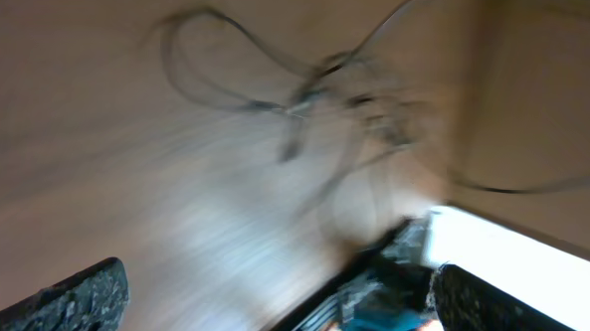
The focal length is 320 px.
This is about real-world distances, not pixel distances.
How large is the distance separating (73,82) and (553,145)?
1.06 metres

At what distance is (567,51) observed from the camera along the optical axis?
801mm

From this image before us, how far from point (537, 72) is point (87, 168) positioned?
1.03 m

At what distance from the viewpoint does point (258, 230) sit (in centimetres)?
38.9

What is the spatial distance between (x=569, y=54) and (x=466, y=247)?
619 millimetres

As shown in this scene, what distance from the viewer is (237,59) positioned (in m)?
0.29

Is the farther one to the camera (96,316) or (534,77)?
(534,77)

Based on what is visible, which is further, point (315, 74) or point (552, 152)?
point (552, 152)

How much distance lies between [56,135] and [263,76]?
18.5 cm

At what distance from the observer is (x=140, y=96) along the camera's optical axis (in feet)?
0.79

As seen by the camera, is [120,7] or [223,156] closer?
[120,7]

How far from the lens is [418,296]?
596 millimetres

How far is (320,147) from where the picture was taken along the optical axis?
435 millimetres

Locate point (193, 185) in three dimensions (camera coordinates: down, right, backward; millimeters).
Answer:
(19, -95, -300)

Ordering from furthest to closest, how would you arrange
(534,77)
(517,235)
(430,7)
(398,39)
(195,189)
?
(517,235)
(534,77)
(430,7)
(398,39)
(195,189)

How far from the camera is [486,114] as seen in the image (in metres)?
0.95

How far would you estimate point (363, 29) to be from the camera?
42.6 cm

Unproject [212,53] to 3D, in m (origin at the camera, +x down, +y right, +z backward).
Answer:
(-0.096, -0.071, -0.275)

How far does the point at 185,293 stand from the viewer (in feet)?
1.09

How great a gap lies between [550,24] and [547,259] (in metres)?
0.65

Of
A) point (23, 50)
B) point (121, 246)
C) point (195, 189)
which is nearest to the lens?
point (23, 50)

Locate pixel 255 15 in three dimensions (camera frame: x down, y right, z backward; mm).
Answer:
(-138, -37, -295)

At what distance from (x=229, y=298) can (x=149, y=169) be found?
0.20m
